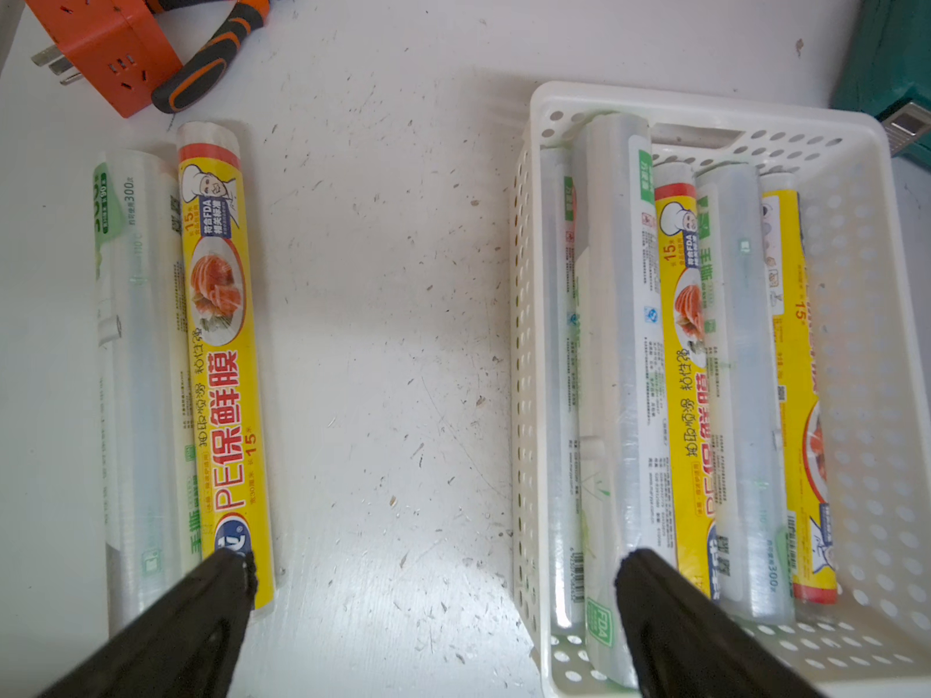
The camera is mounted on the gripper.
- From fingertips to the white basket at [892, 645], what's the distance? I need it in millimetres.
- 340 millimeters.
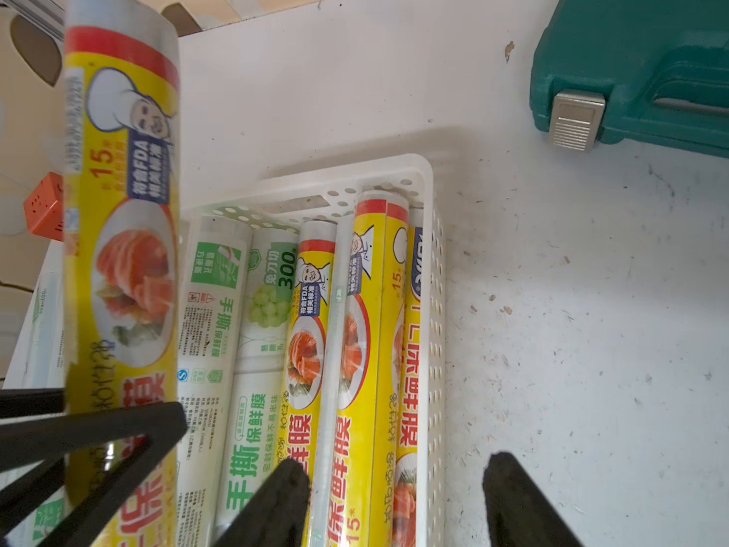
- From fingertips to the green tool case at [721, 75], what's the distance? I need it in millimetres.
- 281 millimeters.
